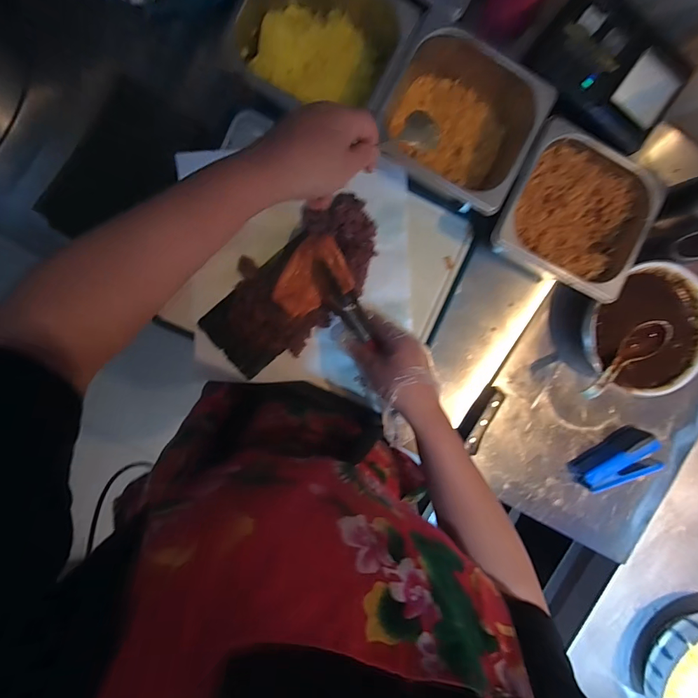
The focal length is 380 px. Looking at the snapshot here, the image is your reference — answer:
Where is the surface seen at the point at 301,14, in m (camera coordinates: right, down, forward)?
(-0.057, -0.405, 0.459)

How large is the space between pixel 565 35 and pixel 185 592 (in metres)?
0.63

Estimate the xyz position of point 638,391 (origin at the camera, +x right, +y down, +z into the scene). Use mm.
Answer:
(398, 58, 521)

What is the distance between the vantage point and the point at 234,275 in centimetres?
49.7

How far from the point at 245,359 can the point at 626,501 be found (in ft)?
2.05

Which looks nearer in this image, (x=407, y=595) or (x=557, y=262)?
(x=407, y=595)

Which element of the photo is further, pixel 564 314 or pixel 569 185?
pixel 564 314

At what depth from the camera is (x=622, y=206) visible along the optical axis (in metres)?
0.48

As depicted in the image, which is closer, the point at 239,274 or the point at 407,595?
the point at 407,595

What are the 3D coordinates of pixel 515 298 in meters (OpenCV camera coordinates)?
(0.240, -0.073, 0.548)

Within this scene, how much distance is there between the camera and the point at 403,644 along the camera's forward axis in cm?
18.2

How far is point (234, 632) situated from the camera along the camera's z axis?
0.16 meters

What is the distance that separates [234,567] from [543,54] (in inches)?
23.30

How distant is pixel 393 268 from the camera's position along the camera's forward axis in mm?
532

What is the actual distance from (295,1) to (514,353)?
0.53m

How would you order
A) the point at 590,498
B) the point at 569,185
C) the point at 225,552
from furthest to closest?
the point at 590,498 → the point at 569,185 → the point at 225,552

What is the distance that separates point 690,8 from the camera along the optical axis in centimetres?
43.3

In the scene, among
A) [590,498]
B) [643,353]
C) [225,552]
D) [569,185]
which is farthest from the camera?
[590,498]

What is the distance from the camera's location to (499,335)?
1.788ft

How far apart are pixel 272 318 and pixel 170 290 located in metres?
0.21

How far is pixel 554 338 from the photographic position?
1.823ft

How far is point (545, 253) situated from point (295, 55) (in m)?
0.38

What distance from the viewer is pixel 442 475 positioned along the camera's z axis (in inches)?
15.89
